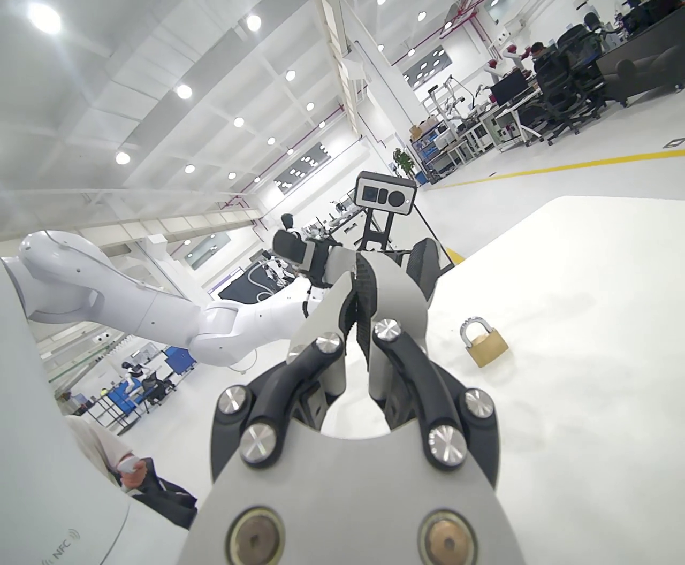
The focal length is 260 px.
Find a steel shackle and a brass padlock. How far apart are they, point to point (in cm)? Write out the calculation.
Steel shackle: at (477, 318), depth ~ 31.2 cm
Brass padlock: at (488, 346), depth ~ 31.3 cm
Gap across the image ~ 3.8 cm
Depth gap = 31.3 - 31.2 = 0.1 cm
Straight-line distance = sqrt(gap across the image**2 + depth gap**2) = sqrt(3.8**2 + 0.1**2) = 3.8 cm
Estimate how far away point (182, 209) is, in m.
5.353
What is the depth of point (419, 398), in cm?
6.7
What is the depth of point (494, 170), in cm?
395.6
